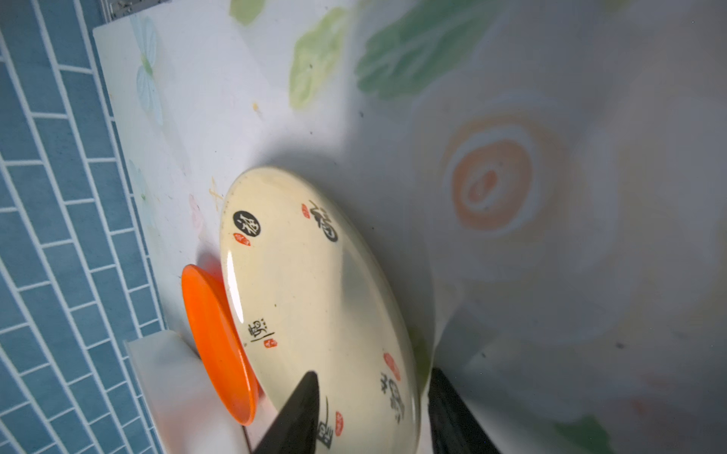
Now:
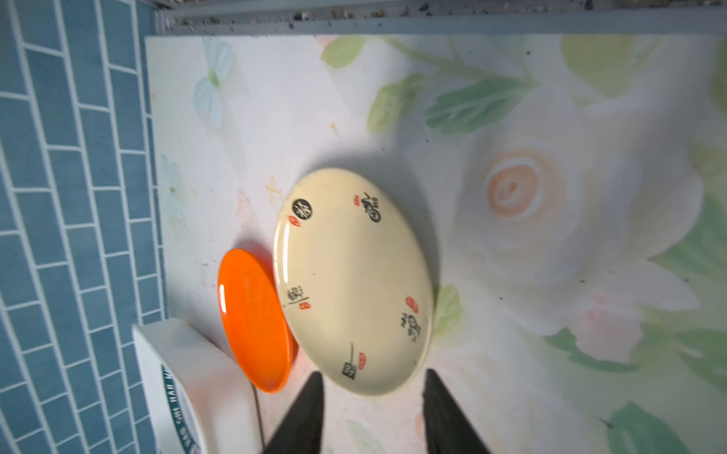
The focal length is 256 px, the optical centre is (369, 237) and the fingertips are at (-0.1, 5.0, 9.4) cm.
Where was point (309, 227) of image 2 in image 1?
[261, 247]
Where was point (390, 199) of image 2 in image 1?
[339, 209]
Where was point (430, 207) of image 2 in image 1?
[377, 215]
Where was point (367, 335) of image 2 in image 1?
[343, 390]
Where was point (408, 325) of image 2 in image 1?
[390, 392]
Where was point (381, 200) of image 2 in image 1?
[331, 211]
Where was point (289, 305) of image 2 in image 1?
[251, 343]
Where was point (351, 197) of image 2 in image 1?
[298, 207]
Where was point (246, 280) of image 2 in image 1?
[206, 303]
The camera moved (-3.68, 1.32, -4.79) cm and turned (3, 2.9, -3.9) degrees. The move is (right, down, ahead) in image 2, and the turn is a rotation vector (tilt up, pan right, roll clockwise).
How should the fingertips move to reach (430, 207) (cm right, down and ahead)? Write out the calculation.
In image 1: (377, 215)
Lens distortion: small
Without the rotation = (377, 215) rotated by (-3, -2.9, 3.9) degrees = (365, 229)
Disparity in x = 365 - 430 = -65 px
Pixels from centre = 365 - 369 = -4 px
Depth = (focal length · move right - pixels from centre · move ahead) / disparity = (256 · (-3.68) - (-4) · (-4.79)) / (-65) = (-942.08 - 19.16) / (-65) = -961.24 / (-65) = 14.8 cm
Right of the camera = (x - centre x) · depth / focal length = (430 - 369) · 14.8 / 256 = 3.5 cm
Down from the camera = (y - centre y) · depth / focal length = (207 - 237) · 14.8 / 256 = -1.7 cm
Offset = (right, down, depth) - fingertips = (3.5, -1.7, 14.8) - (-0.1, 5.0, 9.4) = (3.6, -6.7, 5.4) cm
Between the fingers? no
